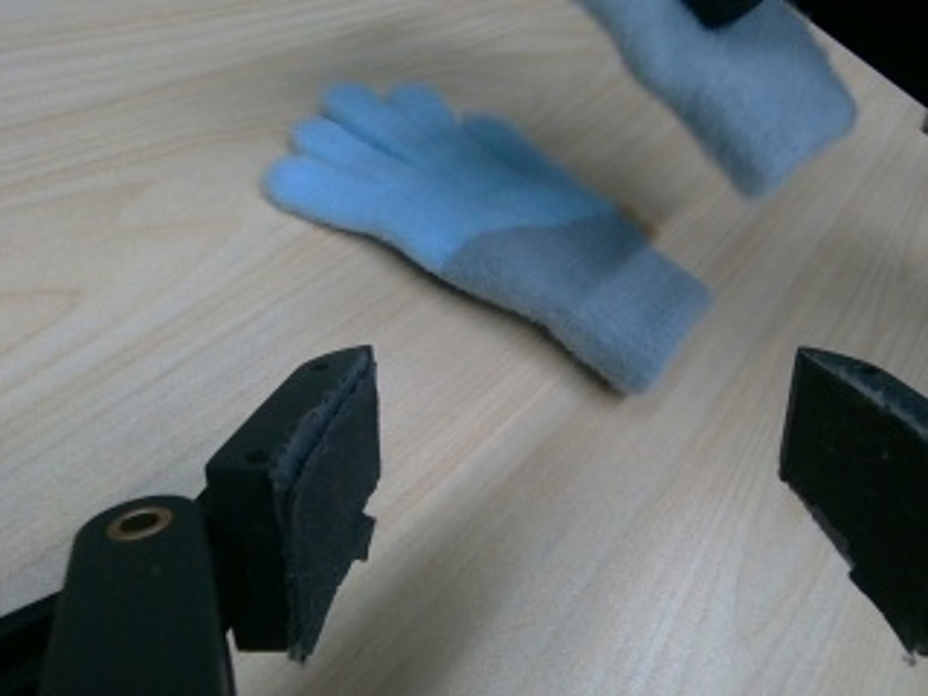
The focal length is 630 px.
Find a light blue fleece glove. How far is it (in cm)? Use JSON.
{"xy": [427, 181], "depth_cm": 19.0}
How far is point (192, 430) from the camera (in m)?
0.136
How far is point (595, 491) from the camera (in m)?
0.163
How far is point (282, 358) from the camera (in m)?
0.152
